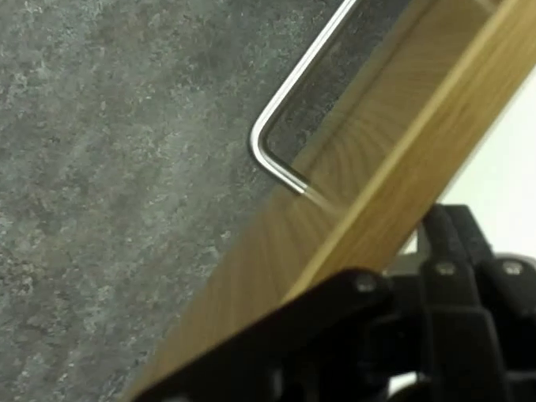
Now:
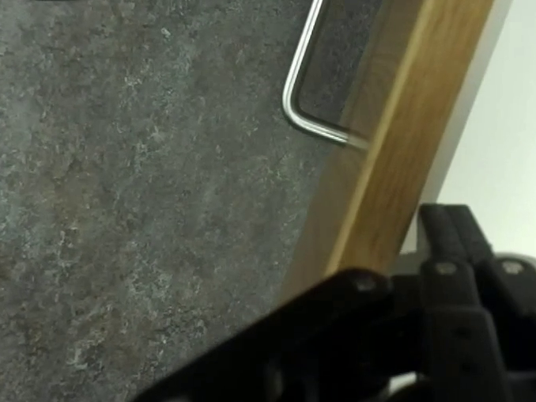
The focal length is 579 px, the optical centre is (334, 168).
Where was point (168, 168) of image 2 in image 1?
[44, 109]
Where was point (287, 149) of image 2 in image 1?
[175, 127]
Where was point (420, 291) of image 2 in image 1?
on the gripper
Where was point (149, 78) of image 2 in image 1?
[52, 11]
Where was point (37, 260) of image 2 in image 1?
out of view
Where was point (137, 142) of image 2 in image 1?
[17, 71]
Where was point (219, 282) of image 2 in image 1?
[62, 242]
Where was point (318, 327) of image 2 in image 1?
on the gripper
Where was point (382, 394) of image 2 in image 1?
on the gripper
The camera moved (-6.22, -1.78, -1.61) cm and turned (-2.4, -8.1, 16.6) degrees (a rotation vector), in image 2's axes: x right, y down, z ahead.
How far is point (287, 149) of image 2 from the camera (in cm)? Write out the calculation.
Match in image 1: (175, 127)
Lens distortion: small
Corrected for the turn = (175, 127) rotated by (2.4, 8.1, -16.6) degrees = (251, 139)
Parallax in x = 251 - 287 = -36 px
Pixels from centre = 251 - 334 = -83 px
Depth = (focal length × move right - pixels from centre × move ahead) / parallax = (579 × (-6.22) - (-83) × (-1.61)) / (-36) = (-3601.38 - 133.63) / (-36) = -3735.01 / (-36) = 103.8 cm
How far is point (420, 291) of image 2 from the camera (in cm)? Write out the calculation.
Match in image 1: it moves with the camera, so can't triangulate
Depth by eye ≈ 11.9 cm
